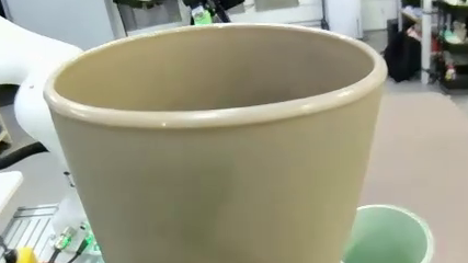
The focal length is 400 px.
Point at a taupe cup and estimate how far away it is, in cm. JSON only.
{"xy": [216, 141], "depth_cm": 6.3}
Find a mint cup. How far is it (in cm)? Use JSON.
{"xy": [389, 248], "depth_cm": 34.5}
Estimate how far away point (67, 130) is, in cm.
7.2
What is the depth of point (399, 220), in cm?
32.4
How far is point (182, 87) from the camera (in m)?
0.127
